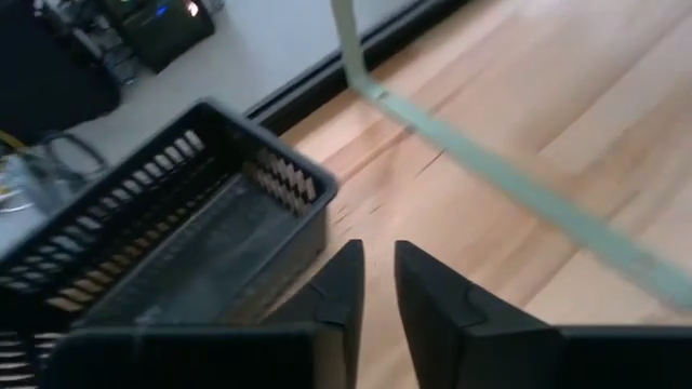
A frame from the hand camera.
Q: Quick one: depth of the black tray at (172, 243)?
A: 22.1 centimetres.
Q: Estimate the camera's range to the surface at (570, 237).
A: 16.9 centimetres.
Q: Measure the black tray at (172, 243) to the surface at (389, 362), straight line.
A: 15.2 centimetres.
Q: farther from camera: the surface at (154, 291) or the surface at (280, 28)?
A: The surface at (280, 28).
